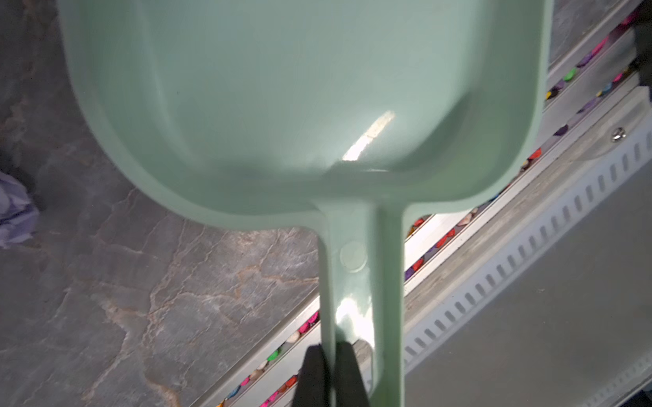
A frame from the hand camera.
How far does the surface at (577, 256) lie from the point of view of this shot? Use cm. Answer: 24.0cm
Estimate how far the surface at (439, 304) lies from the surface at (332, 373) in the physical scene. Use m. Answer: 0.162m
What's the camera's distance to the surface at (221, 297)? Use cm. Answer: 16.0cm
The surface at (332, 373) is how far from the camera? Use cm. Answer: 8.2cm
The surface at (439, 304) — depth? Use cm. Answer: 21.4cm
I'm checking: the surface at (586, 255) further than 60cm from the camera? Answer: no
